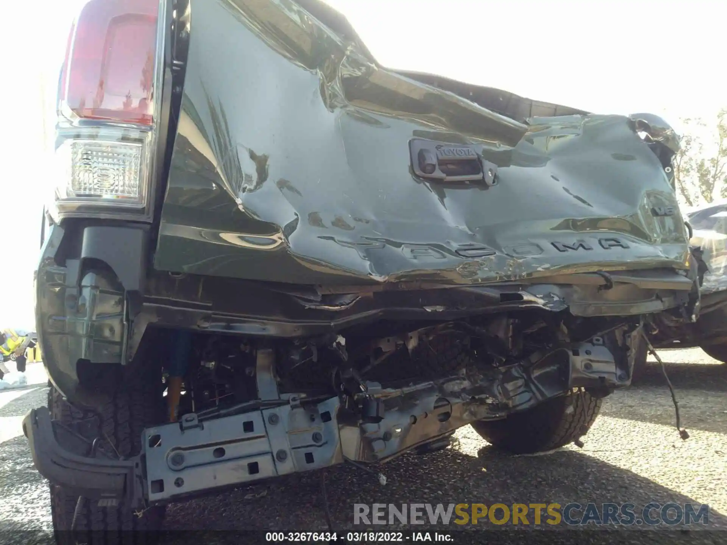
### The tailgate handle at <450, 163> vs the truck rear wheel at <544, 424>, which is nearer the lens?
The tailgate handle

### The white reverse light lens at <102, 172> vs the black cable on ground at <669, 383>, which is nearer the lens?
The white reverse light lens

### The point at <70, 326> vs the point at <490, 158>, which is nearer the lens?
The point at <70, 326>

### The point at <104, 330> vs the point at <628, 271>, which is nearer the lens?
The point at <104, 330>

